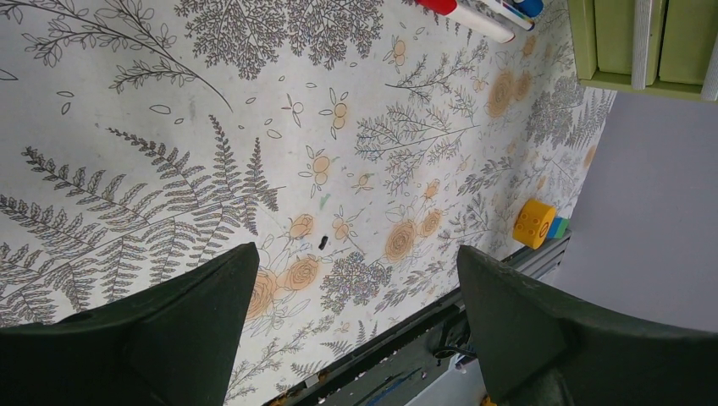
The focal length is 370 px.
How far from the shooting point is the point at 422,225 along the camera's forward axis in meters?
0.348

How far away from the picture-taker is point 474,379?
0.656 m

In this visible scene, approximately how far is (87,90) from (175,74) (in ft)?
0.113

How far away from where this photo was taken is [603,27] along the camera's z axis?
38.5 cm

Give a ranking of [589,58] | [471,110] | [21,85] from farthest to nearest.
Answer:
1. [589,58]
2. [471,110]
3. [21,85]

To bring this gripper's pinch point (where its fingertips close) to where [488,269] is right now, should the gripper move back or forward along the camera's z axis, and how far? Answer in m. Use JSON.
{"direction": "back", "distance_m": 0.035}

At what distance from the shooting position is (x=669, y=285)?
0.627 meters

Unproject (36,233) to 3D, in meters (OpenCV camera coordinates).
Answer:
(-0.136, 0.011, 0.151)

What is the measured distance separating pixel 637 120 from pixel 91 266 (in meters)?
0.748

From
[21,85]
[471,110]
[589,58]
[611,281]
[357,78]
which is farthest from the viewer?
[611,281]

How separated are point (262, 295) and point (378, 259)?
11.1 cm

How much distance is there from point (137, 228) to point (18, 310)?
0.056 m

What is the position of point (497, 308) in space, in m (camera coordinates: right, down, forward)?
(0.040, 0.030, 0.106)

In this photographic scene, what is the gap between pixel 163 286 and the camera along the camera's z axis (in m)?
0.097

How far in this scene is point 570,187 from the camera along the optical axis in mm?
609

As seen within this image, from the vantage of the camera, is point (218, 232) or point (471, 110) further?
point (471, 110)

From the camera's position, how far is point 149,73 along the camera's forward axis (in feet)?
0.511

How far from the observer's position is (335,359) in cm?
33.6

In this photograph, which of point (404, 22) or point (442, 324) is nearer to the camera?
point (404, 22)

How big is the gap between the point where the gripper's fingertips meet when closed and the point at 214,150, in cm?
9.6

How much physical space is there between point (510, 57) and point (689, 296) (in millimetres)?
575

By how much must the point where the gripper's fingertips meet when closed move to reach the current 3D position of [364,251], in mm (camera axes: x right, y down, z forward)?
(5, 18, 154)

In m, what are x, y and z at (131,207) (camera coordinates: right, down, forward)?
(-0.109, 0.000, 0.172)

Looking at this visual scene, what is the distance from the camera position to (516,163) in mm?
432

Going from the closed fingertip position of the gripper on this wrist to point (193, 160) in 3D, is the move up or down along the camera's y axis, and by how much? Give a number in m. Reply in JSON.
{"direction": "up", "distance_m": 0.042}

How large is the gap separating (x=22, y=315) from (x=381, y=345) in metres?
0.303

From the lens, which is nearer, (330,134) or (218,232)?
(218,232)
